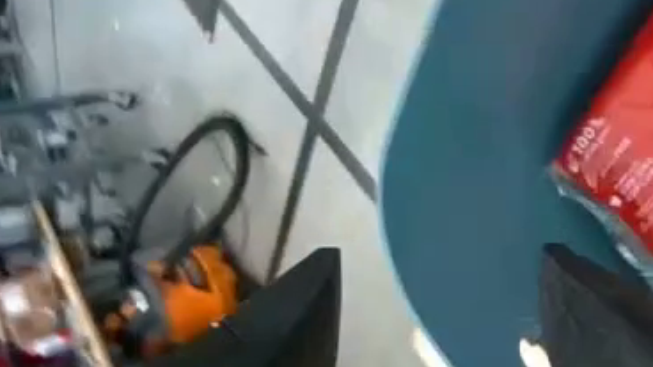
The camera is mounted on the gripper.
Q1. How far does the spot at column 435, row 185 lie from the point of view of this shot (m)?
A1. From where the picture was taken, the spot at column 435, row 185 is about 0.179 m away.

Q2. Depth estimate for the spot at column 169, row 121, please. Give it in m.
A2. Relative to the camera, the spot at column 169, row 121 sits at a depth of 3.013 m.

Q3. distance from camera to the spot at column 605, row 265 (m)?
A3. The camera is separated from the spot at column 605, row 265 by 0.187 m.

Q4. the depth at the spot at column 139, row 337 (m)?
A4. The depth at the spot at column 139, row 337 is 2.545 m.

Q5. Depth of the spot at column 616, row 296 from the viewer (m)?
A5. The estimated depth of the spot at column 616, row 296 from the camera is 0.075 m.

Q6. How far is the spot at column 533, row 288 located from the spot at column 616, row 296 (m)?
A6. The distance from the spot at column 533, row 288 to the spot at column 616, row 296 is 0.106 m.

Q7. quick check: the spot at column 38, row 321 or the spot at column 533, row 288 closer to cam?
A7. Of the spot at column 38, row 321 and the spot at column 533, row 288, nearest the camera position is the spot at column 533, row 288.

